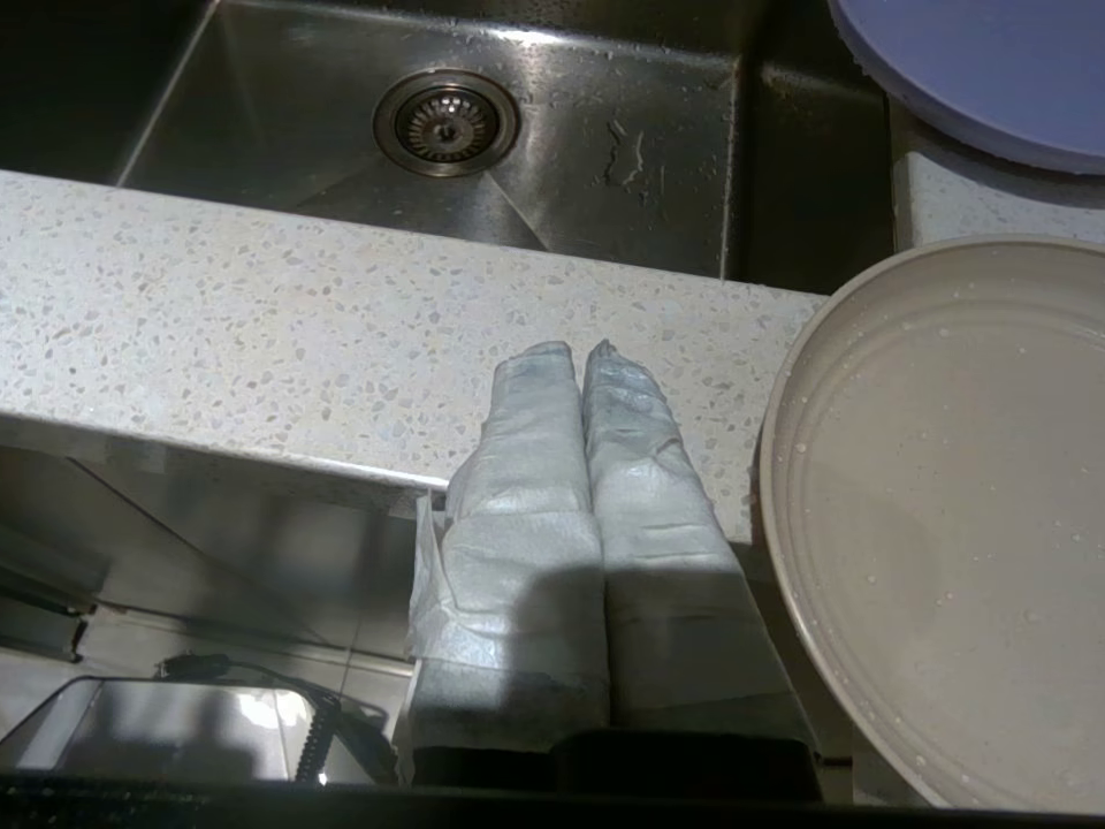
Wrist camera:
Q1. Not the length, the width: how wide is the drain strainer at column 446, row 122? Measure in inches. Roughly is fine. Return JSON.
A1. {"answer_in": 5}

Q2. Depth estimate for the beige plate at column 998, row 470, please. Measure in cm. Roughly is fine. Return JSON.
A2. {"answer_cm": 26}

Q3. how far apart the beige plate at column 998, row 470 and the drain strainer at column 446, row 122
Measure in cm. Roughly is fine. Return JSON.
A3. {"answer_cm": 49}

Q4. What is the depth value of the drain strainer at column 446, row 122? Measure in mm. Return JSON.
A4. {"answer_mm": 613}

